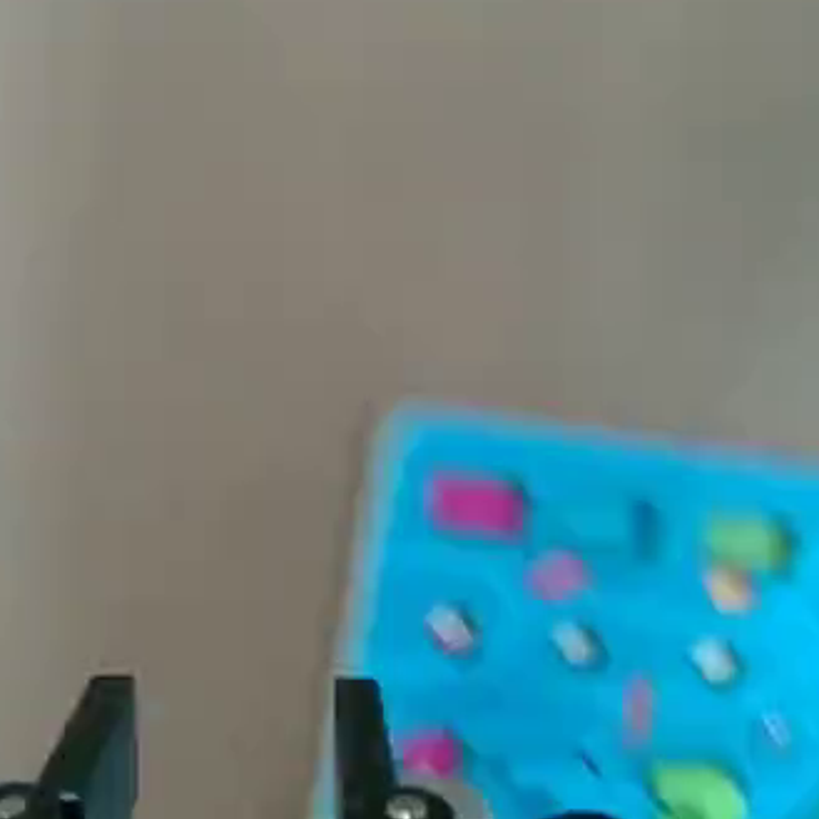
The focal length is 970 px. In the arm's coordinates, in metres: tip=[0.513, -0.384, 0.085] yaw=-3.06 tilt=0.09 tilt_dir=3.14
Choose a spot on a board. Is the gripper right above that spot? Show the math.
Board: pixel (807, 673)
Where the gripper would land: (231, 565)
Error right in the image ≈ 0.152 m
Error up in the image ≈ -0.032 m
Image right, in the arm's axes = (cos(yaw), sin(yaw)) = (cos(-3.06), sin(-3.06)) = (-0.997, -0.082)
Image up, in the arm's axes = (-sin(yaw), cos(yaw)) = (0.082, -0.997)
Move = error right · image right + error up · image up = 0.152 · (-0.997, -0.082) + (-0.032) · (0.082, -0.997) = (-0.154, 0.019) m
New position = tip + move = (0.513, -0.384) + (-0.154, 0.019) = (0.359, -0.365) m
Distance to move = √((-0.154)² + 0.019²) = 0.155 m
Lined up (within 0.02 m)? 0.155 ≥ 0.02, so no
